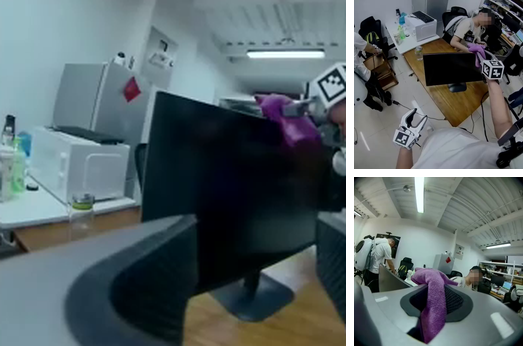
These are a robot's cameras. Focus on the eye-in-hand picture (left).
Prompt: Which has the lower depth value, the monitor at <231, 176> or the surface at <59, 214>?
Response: The monitor at <231, 176>

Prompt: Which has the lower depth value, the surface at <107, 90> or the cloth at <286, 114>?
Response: The cloth at <286, 114>

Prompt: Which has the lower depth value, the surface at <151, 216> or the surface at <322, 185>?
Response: The surface at <151, 216>

